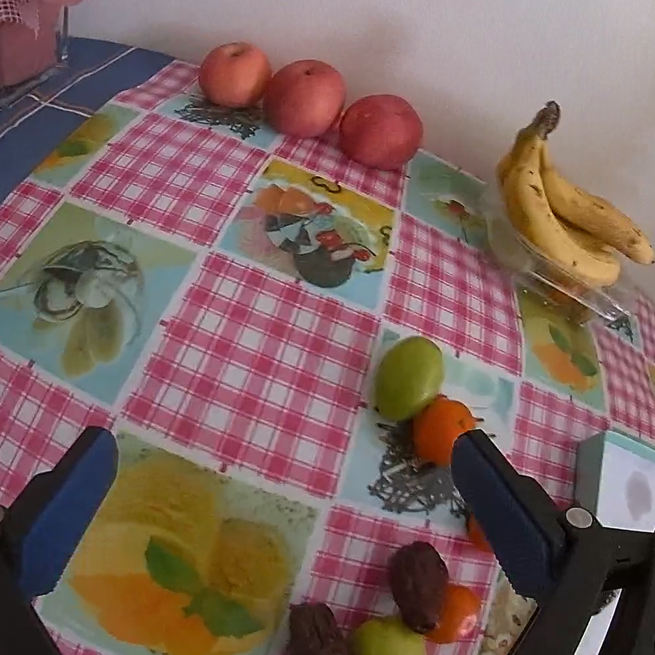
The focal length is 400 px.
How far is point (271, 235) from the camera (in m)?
0.28
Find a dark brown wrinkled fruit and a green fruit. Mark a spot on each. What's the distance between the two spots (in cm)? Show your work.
Dark brown wrinkled fruit: at (417, 567), depth ≈ 16.0 cm
Green fruit: at (410, 372), depth ≈ 21.5 cm
Difference in the image plane ≈ 9.2 cm
Depth difference = 21.5 - 16.0 = 5.5 cm
Straight-line distance = √(difference in the image plane² + depth difference²) = √(9.2² + 5.5²) = 10.7 cm
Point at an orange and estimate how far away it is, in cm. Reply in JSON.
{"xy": [443, 419], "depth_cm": 20.7}
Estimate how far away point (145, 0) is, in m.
0.36
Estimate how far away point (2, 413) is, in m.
0.18
